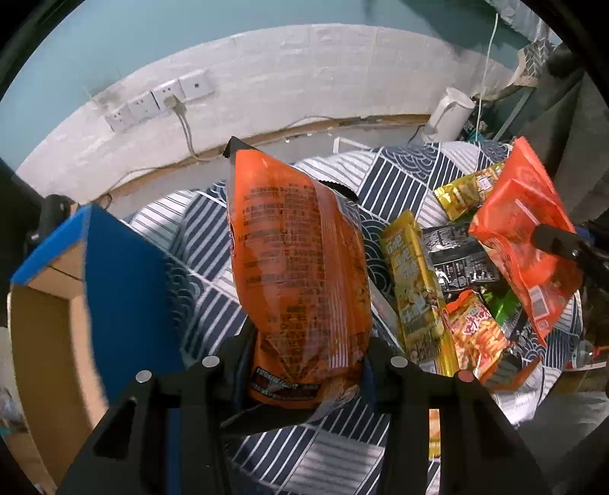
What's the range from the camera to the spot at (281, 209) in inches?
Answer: 4in
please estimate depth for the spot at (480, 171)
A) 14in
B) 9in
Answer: B)
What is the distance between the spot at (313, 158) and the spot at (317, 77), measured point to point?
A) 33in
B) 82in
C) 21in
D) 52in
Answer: C)
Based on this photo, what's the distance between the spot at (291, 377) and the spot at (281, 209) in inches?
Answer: 3in
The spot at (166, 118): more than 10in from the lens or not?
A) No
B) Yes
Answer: B)
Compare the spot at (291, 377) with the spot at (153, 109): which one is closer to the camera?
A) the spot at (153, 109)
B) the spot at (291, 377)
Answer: B)
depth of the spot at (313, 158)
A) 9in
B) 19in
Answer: A)
